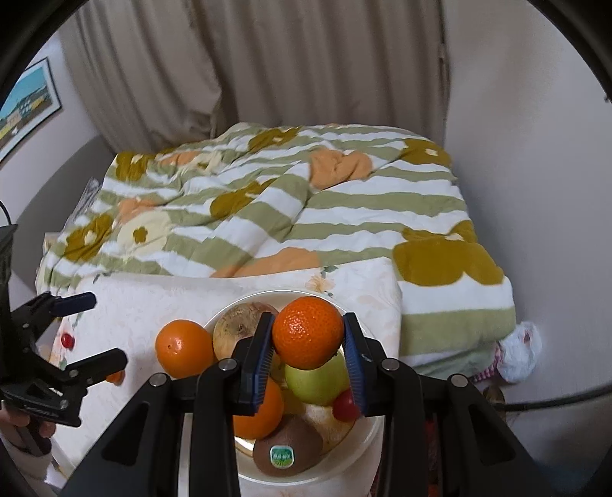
Operator: In a camera frame with z pointing forward, is the z-offset from the mandarin near [309, 328] to the green apple positive or negative?
Robot: positive
Operator: If this image loads line by line from the bottom up, which of the mandarin near [309, 328] or the kiwi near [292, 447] appears on screen first?
Robot: the kiwi
Operator: By the rule that equal-sized things look smaller with distance, which of two equal-sized objects at these positions would seem smallest, the green apple or the mandarin near [309, 328]?
Robot: the green apple
